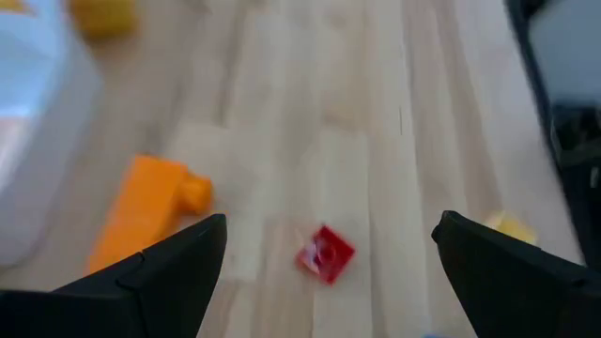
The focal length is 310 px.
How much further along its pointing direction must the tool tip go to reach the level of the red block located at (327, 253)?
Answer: 92 millimetres
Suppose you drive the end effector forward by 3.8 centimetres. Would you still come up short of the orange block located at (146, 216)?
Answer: yep
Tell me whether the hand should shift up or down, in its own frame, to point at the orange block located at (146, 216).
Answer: down
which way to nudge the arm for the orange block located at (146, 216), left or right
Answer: left
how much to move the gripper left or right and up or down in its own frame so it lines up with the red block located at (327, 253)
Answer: 7 millimetres right / 76 millimetres down
